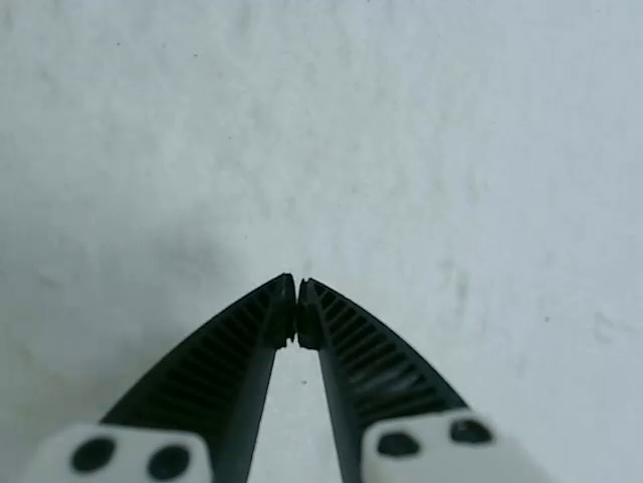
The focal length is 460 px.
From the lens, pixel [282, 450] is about 6.2 inches away.
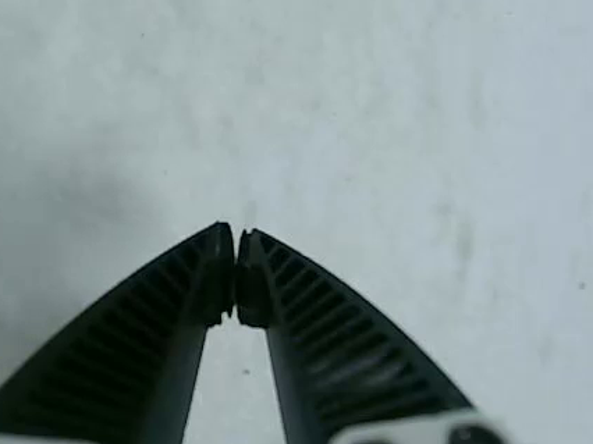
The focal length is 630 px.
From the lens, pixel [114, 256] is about 6.1 inches away.
